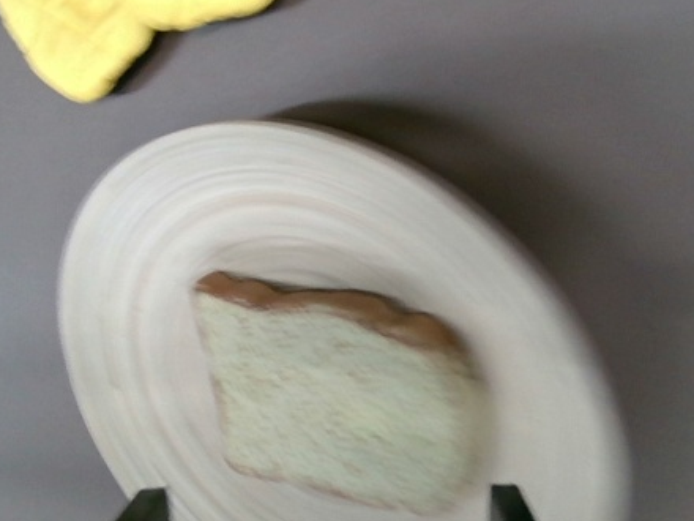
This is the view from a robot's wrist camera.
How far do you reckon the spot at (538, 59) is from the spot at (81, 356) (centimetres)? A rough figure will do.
31 cm

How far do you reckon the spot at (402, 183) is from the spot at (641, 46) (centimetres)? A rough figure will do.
10 cm

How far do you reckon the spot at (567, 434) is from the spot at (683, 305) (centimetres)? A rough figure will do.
7 cm

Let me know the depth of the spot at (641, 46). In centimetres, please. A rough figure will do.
22 cm

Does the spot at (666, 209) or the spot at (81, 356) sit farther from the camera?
the spot at (81, 356)

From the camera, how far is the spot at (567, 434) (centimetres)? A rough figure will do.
24 cm

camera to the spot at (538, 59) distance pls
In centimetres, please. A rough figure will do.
23 cm

